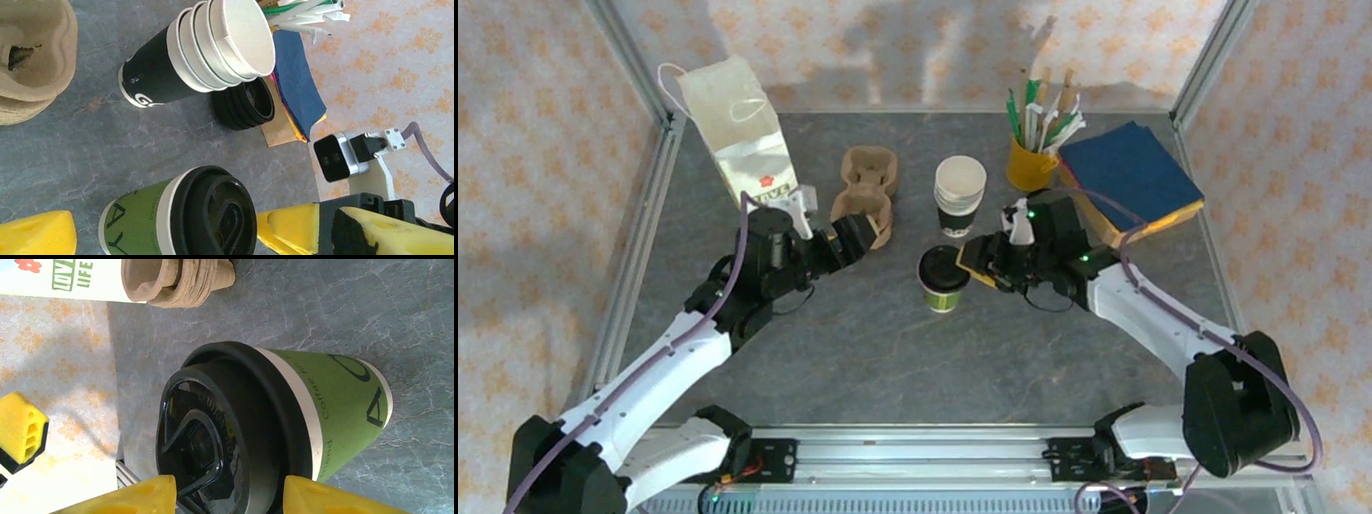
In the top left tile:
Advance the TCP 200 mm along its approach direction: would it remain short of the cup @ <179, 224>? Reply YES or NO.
NO.
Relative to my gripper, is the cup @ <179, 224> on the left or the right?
Left.
